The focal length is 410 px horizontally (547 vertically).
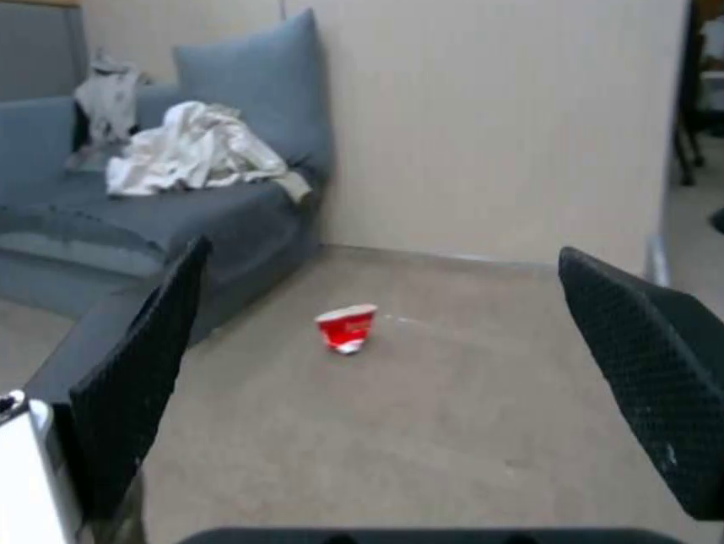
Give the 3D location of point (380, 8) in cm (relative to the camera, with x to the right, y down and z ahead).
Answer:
(6.4, -67.6, 140.2)

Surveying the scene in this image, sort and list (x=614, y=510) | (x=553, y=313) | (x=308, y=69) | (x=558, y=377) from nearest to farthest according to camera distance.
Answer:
(x=614, y=510), (x=558, y=377), (x=553, y=313), (x=308, y=69)

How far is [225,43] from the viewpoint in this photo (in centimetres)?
152.7

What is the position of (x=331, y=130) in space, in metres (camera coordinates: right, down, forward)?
(-0.122, -0.411, 1.594)

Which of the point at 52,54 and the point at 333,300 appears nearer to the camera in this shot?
the point at 333,300

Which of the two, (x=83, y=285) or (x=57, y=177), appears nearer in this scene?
(x=83, y=285)

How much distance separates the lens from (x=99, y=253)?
1.152 meters

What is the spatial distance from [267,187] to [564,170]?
3.139ft

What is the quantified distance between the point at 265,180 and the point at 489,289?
2.597 ft

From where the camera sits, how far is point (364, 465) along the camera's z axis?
768 mm

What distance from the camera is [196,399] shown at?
38.29 inches

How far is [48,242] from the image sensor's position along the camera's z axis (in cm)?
127.1

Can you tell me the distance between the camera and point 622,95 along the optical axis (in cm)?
119.0

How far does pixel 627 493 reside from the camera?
26.40 inches

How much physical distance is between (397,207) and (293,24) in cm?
61.4

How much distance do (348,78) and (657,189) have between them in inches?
40.74

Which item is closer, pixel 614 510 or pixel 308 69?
pixel 614 510

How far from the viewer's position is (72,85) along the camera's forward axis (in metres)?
1.999

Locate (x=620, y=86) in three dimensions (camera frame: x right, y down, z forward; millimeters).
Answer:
(745, -401, 1185)

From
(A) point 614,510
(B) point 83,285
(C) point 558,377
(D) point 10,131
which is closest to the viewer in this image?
(A) point 614,510

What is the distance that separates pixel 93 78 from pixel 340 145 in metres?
1.241

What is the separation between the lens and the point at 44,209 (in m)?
1.262

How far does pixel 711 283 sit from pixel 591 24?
669 mm
